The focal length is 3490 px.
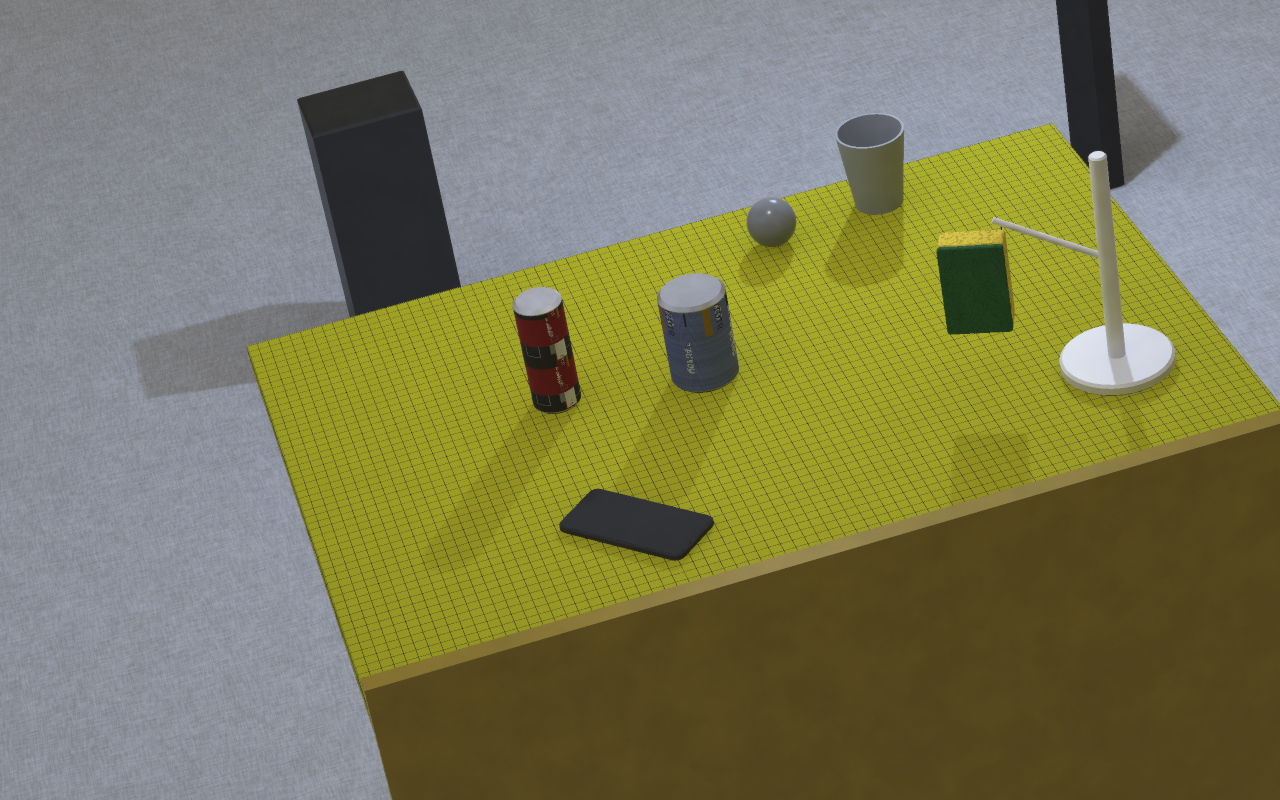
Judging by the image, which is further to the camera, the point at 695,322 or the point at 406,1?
the point at 406,1

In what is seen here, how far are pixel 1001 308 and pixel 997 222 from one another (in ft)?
0.30

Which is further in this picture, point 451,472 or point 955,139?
point 955,139

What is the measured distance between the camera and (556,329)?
3.70 meters

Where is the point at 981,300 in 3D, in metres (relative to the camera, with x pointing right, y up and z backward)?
(0.353, 0.103, -3.609)

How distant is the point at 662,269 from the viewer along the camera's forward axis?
396.6 cm

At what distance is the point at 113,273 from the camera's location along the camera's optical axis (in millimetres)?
5674

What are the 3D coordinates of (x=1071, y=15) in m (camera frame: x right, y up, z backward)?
(0.657, 0.586, -5.316)

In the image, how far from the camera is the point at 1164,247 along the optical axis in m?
5.24

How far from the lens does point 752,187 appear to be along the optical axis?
18.306 feet

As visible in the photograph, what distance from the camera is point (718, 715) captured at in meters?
3.16

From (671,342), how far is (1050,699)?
671 mm

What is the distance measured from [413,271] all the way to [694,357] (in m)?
1.60

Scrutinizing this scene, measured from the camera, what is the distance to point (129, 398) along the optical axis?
5.35m

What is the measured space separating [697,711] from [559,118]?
2.82 meters

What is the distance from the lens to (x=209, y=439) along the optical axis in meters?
5.22
